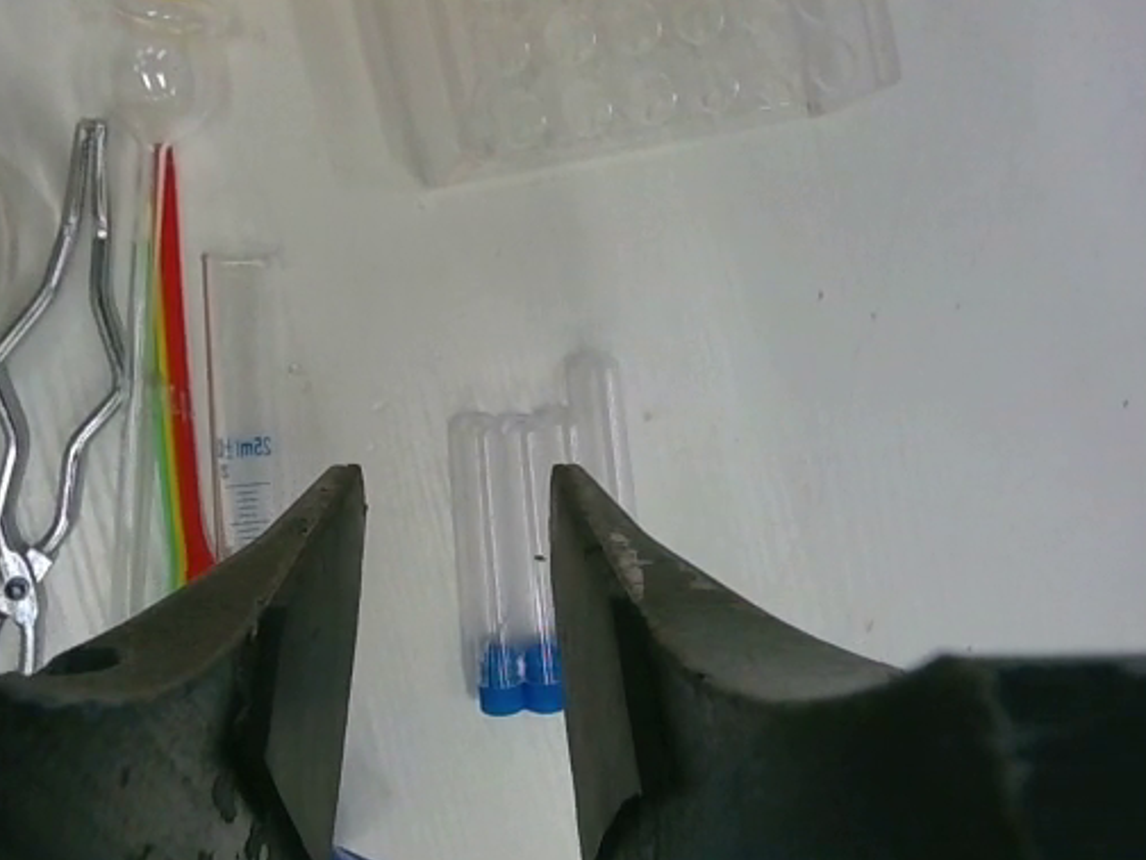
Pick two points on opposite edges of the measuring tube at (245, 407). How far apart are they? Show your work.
True span ≈ 1.8 cm
Edges: (210, 407), (278, 407)
Span in the image = 278 − 210 = 68 px
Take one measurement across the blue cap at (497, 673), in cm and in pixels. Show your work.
True span ≈ 2.0 cm
Edges: (493, 642), (503, 716)
Span in the image = √((503 − 493)² + (716 − 642)²) = 75 px
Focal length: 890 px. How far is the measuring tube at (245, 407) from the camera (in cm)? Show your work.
Depth = focal length × true span ÷ span in the image = 890 × 1.8 ÷ 68 = 23.6 cm
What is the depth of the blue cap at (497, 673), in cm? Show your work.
Depth = focal length × true span ÷ span in the image = 890 × 2.0 ÷ 75 = 23.7 cm
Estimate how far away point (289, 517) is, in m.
0.118
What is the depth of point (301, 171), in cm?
24.3
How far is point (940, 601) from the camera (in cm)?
29.2
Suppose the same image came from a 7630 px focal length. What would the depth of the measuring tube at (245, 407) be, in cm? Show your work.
Depth = focal length × true span ÷ span in the image = 7630 × 1.8 ÷ 68 = 202.0 cm
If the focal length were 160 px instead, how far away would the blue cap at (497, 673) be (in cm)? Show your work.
Depth = focal length × true span ÷ span in the image = 160 × 2.0 ÷ 75 = 4.3 cm
